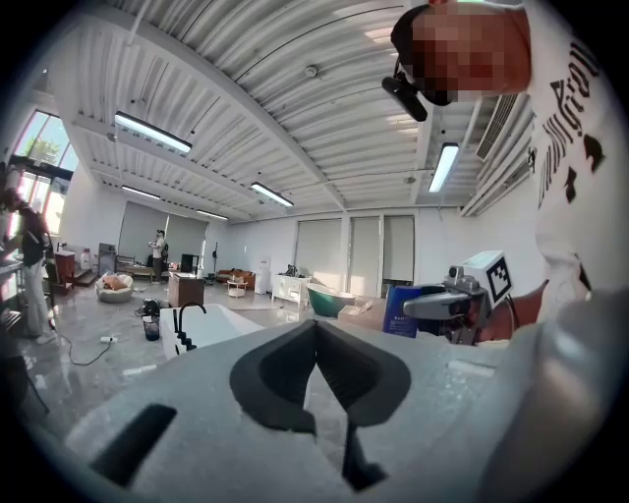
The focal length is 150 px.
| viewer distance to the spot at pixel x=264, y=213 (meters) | 5.16 |
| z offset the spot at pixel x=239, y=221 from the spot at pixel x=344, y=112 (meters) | 4.41 |
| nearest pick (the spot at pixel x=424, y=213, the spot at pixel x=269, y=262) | spot at pixel x=424, y=213 |
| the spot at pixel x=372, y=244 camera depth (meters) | 3.80 |
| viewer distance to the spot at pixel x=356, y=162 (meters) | 2.26 |
